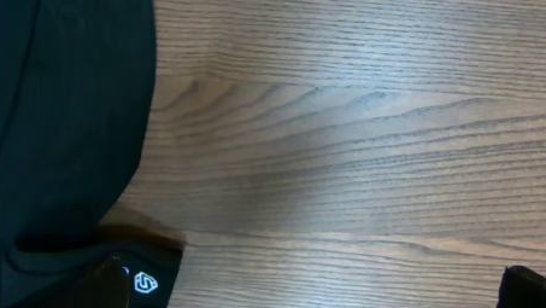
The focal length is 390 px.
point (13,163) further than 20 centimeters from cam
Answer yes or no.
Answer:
Yes.
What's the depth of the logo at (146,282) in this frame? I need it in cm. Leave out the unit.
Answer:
32.6
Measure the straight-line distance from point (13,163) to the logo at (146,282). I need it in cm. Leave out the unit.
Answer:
13.4
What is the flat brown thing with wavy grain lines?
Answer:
A wooden surface
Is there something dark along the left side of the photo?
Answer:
Yes
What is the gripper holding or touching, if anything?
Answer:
It doesn't appear to be holding anything in this view.
